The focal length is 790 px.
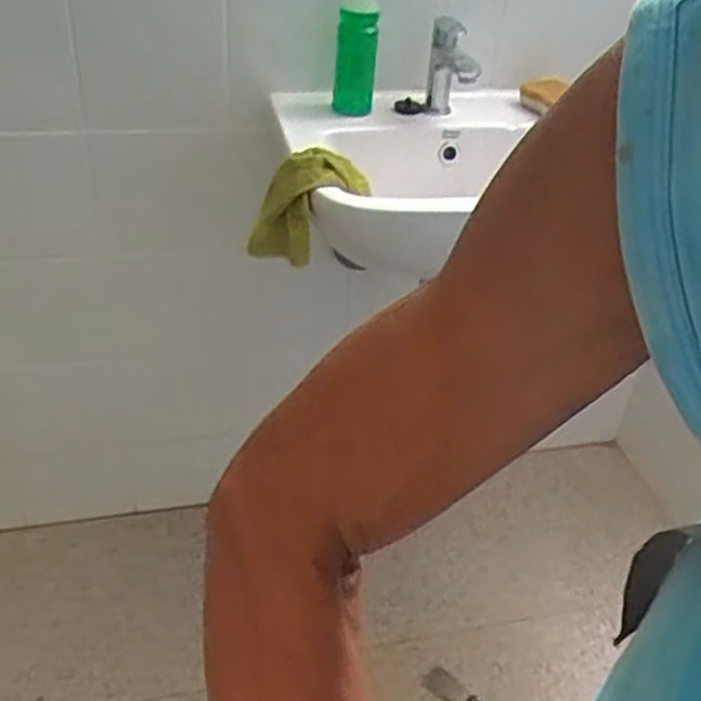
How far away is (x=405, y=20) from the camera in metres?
1.089

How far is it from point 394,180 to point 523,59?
290 mm

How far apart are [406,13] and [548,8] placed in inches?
8.73

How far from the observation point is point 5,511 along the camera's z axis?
1509mm

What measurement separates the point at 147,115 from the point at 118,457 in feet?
2.279

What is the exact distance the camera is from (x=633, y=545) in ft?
4.869

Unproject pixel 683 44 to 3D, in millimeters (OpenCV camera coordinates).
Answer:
(89, -82, 211)

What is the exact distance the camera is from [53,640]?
4.341ft

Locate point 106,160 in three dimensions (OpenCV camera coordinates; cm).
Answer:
(-35.5, -27.6, 115.0)

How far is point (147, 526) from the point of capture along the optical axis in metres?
1.536

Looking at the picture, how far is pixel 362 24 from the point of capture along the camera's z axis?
1.042 metres

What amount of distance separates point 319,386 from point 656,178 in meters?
0.163

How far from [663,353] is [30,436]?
1401 mm

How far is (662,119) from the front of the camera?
0.212m

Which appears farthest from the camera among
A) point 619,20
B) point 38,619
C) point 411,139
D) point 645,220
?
point 38,619

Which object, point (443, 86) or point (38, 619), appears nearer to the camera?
point (443, 86)

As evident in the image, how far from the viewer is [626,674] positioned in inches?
17.41

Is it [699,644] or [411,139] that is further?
[411,139]

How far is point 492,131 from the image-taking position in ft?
3.762

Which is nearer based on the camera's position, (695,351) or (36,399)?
(695,351)

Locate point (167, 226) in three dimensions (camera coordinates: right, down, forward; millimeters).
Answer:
(-322, -218, 1390)

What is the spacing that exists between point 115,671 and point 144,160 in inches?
32.03

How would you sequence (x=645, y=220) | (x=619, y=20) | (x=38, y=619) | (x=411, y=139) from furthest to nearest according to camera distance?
(x=38, y=619) > (x=619, y=20) > (x=411, y=139) > (x=645, y=220)
